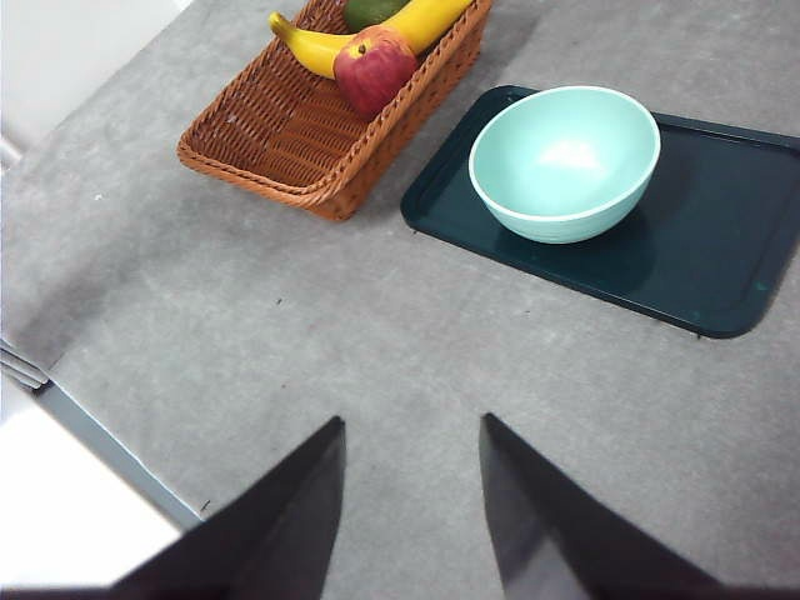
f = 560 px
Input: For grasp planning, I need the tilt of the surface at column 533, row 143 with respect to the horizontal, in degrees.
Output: ~60°
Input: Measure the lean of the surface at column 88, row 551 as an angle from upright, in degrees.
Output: ~90°
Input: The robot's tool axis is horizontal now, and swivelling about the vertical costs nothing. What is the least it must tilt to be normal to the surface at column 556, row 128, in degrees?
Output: ~29°
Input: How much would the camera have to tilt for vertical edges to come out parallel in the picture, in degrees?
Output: ~53°
